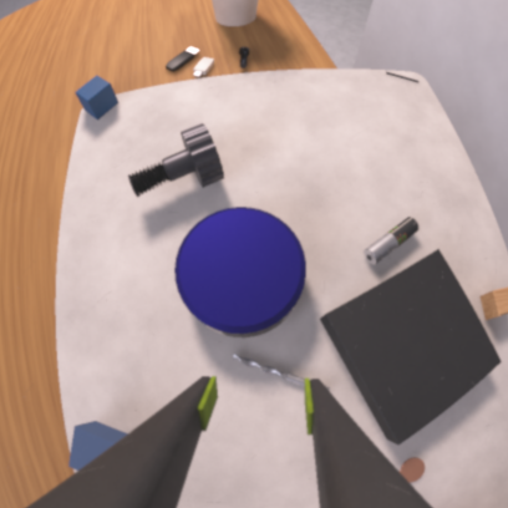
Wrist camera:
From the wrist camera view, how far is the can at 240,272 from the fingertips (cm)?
Looks like 10 centimetres.

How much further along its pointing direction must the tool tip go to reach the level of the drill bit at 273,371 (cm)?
Around 9 centimetres forward.

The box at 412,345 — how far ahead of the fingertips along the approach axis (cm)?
Around 9 centimetres to go.

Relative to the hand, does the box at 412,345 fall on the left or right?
Right, judging by the image.

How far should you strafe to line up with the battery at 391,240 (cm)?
I'd say 9 centimetres right.

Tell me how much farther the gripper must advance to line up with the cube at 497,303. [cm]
Around 11 centimetres to go.

